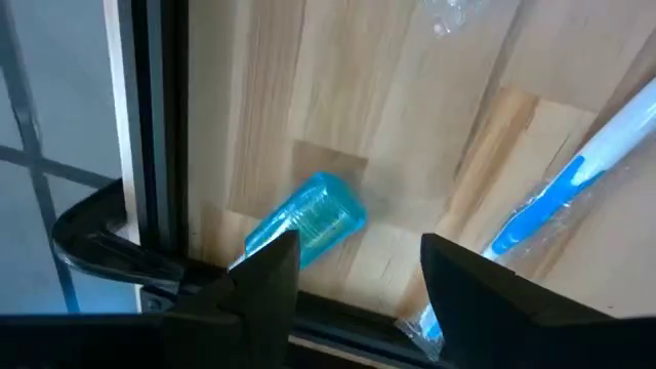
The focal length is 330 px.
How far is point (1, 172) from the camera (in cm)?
114.4
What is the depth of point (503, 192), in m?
0.15
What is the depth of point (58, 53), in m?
0.89
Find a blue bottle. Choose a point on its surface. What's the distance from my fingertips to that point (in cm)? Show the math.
Where the fingertips would meet: at (361, 245), depth ≈ 11.0 cm
Blue bottle: at (322, 211), depth ≈ 15.0 cm
Ahead = object depth − fingertip depth = 15.0 − 11.0 = 4.0 cm
Right of the fingertips ≈ -1.4 cm
Down from the fingertips ≈ -0.8 cm
Total distance = √(ahead² + right² + down²) = √(4.0² + (-1.4)² + (-0.8)²) = 4.3 cm
